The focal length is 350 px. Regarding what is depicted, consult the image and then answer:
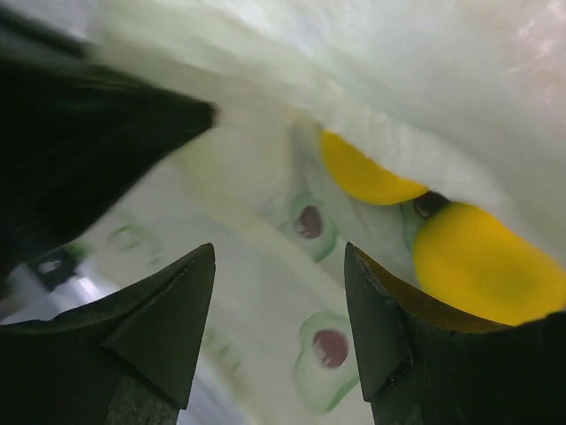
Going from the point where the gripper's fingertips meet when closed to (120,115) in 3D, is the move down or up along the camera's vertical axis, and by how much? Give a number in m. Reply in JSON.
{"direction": "up", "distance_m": 0.050}

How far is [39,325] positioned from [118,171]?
72 mm

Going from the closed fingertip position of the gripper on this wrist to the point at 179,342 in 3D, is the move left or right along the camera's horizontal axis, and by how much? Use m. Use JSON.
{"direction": "left", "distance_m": 0.028}

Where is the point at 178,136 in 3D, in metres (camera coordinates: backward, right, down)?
(-0.137, -0.044, -0.029)

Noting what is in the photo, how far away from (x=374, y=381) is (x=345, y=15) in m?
0.21

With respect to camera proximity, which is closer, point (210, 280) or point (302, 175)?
point (210, 280)

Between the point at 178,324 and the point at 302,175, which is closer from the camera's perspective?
the point at 178,324

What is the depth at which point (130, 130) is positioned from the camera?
121 mm

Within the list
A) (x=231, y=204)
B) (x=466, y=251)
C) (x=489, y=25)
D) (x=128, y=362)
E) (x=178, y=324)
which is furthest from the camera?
(x=231, y=204)

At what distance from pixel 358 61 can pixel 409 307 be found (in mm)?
186

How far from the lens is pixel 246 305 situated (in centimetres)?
28.0

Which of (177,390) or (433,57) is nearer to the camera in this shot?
(177,390)

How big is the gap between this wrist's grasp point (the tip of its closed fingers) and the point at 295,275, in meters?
0.12

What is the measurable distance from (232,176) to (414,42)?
154mm

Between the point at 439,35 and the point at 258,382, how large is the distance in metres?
0.28

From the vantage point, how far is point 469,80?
20.5 centimetres

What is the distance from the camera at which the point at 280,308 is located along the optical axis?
26.9 centimetres

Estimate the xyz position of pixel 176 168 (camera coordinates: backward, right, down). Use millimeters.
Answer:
(-284, -93, -35)

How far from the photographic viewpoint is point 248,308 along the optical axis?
0.28m

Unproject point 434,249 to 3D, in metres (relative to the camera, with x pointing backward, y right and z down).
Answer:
(-0.180, 0.075, 0.020)

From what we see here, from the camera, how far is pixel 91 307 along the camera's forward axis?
82 millimetres

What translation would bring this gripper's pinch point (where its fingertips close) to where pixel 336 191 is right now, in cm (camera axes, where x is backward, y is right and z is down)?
(-9.2, 3.7, -3.2)

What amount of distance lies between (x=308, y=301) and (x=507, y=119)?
17.6 cm

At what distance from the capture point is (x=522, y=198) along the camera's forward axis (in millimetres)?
204

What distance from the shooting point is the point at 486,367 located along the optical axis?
47mm

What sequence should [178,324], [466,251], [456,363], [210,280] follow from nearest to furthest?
[456,363], [178,324], [210,280], [466,251]

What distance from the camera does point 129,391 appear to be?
72 mm
